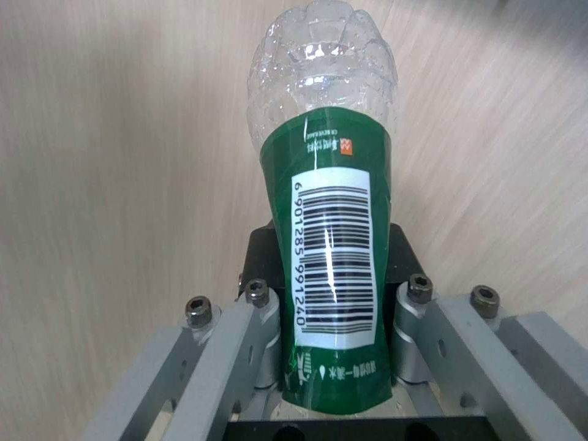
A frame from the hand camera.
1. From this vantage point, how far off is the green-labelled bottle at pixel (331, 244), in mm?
Roughly 88 mm
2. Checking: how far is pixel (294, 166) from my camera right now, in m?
Roughly 0.096 m
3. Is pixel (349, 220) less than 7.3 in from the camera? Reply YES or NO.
YES
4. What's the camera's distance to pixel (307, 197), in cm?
Roughly 9.2 cm
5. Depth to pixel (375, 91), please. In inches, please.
Roughly 4.1 in
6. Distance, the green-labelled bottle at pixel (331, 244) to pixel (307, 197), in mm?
Roughly 13 mm
